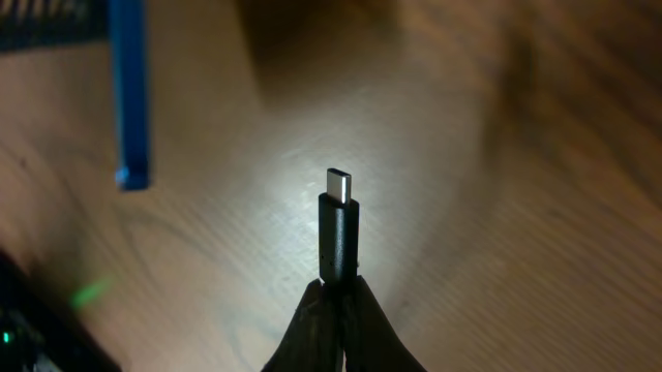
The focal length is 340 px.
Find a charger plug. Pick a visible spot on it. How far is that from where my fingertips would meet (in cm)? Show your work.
Where the fingertips would meet: at (327, 307), depth ≈ 9.5 cm
Charger plug: at (338, 233), depth ≈ 8.3 cm
Forward = object depth - fingertip depth = 8.3 - 9.5 = -1.2 cm
Right of the fingertips ≈ 0.3 cm
Down from the fingertips ≈ -2.3 cm
Distance = sqrt(forward^2 + right^2 + down^2) = sqrt((-1.2)^2 + 0.3^2 + (-2.3)^2) = 2.6 cm
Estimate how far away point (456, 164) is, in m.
0.168
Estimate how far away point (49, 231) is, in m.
0.307
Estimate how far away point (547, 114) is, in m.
0.149
